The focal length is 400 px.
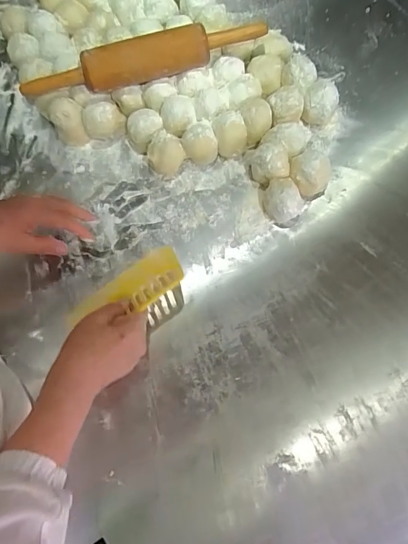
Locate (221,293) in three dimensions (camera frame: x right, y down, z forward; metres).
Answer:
(0.025, 0.028, 0.544)

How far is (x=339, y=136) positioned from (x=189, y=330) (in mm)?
366

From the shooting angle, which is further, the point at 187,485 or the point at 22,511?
the point at 187,485

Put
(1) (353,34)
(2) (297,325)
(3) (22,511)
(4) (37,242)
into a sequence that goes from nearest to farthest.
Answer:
1. (3) (22,511)
2. (4) (37,242)
3. (2) (297,325)
4. (1) (353,34)

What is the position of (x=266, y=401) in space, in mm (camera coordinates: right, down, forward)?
(81, 165, 512)

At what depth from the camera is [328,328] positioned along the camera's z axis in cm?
52.9

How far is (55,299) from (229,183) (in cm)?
29.1

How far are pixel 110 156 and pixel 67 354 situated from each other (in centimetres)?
32.0

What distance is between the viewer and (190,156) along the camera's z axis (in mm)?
566

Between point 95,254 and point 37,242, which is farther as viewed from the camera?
point 95,254

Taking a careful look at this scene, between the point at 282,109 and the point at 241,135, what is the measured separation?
69mm

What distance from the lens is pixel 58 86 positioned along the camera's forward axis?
0.534 meters

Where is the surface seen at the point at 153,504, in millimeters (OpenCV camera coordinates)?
(-62, 285, 496)

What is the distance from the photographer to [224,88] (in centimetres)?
56.3

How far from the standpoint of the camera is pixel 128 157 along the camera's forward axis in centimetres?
58.4

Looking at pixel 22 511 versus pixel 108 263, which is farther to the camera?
pixel 108 263

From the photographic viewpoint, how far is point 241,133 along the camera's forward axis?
0.540 meters

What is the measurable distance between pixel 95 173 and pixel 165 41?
0.205 meters

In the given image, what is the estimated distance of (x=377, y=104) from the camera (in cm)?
58.9

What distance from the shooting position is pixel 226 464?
1.651 ft

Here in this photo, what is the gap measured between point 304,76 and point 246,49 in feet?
0.337

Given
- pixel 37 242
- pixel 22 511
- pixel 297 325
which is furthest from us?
pixel 297 325

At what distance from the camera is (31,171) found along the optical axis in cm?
58.9
